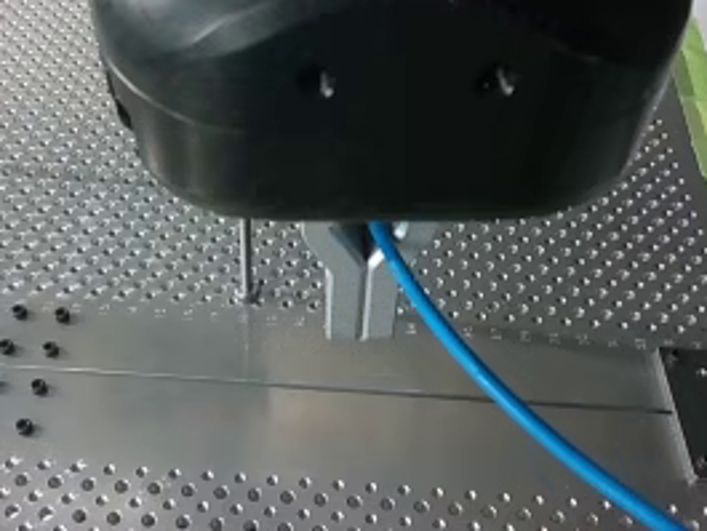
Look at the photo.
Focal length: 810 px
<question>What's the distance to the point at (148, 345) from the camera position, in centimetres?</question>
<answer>54.7</answer>
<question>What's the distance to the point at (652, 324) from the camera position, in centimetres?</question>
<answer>59.8</answer>
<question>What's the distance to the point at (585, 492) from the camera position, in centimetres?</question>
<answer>50.0</answer>
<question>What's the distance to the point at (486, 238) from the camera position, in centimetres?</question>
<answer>64.5</answer>
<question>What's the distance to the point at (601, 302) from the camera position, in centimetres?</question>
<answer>60.8</answer>
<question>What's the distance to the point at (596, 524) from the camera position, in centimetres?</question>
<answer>48.4</answer>
